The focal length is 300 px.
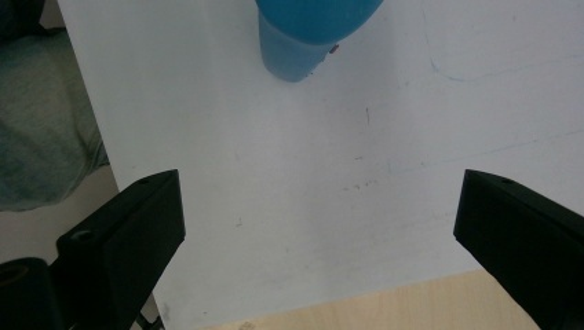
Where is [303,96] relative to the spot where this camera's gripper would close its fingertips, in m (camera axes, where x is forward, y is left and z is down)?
(0.152, -0.002, -0.069)

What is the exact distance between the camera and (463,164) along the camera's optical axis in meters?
0.287

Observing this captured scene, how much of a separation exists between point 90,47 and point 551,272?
1.022 feet

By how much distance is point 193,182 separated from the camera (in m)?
0.273

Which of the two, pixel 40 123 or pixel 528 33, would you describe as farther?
pixel 40 123

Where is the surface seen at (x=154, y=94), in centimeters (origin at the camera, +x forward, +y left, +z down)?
(25.6, 11.7, -6.2)

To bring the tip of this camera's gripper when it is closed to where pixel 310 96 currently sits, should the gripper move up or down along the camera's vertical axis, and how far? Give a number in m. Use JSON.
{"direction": "up", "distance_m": 0.069}

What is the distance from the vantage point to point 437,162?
0.285 metres

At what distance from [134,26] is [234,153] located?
0.132 m

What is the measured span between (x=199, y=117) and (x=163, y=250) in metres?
0.196

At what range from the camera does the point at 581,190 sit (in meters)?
0.302

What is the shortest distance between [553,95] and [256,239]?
1.023ft

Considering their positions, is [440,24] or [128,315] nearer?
[128,315]

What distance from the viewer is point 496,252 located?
8.1cm

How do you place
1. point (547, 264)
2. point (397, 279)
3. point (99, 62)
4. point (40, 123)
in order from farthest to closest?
point (40, 123) → point (397, 279) → point (99, 62) → point (547, 264)

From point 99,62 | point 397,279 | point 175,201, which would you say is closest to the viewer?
point 175,201

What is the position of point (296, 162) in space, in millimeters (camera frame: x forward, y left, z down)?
(276, -6, -3)

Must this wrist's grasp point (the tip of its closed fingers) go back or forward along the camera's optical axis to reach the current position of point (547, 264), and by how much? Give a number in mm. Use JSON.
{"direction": "back", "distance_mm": 46}

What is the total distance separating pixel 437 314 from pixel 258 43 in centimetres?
33.0

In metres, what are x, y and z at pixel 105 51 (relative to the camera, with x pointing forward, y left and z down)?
(0.247, 0.154, -0.095)

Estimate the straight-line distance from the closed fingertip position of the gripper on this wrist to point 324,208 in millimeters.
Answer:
178

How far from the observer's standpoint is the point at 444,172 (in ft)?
0.943

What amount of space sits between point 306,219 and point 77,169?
0.283 m

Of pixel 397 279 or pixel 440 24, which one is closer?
pixel 440 24

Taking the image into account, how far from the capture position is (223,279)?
0.964 ft

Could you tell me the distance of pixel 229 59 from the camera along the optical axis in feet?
0.835

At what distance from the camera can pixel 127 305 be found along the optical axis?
67mm
